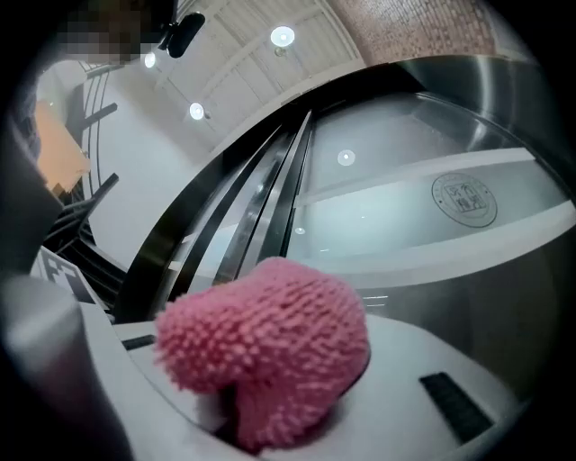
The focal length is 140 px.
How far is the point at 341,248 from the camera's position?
0.655 feet

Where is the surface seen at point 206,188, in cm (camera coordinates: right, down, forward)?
(-74.1, -37.6, 105.6)

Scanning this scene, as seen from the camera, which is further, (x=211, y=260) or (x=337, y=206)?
(x=211, y=260)

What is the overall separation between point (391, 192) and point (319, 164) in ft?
0.808

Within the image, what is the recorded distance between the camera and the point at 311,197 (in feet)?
1.011

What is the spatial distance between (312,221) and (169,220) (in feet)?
3.439

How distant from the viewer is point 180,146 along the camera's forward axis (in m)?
2.587

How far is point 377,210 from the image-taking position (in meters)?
0.201

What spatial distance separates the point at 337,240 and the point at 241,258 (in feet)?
0.674

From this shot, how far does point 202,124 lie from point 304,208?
4.693 metres

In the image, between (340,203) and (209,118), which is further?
(209,118)

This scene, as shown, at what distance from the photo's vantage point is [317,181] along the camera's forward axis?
338 millimetres

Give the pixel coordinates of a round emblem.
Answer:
(463, 198)

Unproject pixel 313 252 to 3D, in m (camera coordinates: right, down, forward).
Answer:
(0.038, 0.036, 0.223)

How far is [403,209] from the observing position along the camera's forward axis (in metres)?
0.175

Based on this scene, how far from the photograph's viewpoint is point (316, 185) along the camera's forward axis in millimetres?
331

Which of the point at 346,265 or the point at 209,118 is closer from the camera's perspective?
the point at 346,265

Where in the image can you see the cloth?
(265,347)

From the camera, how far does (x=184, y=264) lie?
0.267 m
